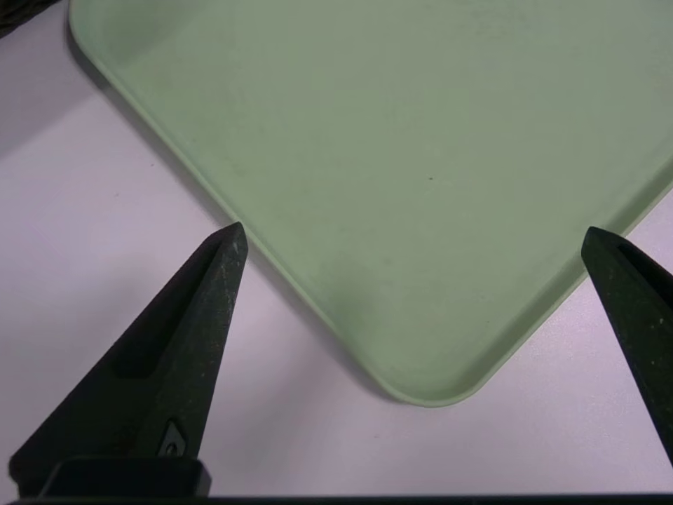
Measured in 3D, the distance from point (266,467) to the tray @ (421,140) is 17.5 centimetres.
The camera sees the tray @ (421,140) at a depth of 23.2 centimetres.
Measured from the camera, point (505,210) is 22.8 centimetres away.
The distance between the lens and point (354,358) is 21.7 centimetres.
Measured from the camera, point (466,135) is 23.4 centimetres away.
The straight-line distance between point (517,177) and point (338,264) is 10.5 centimetres.
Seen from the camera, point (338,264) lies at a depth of 22.1 centimetres.
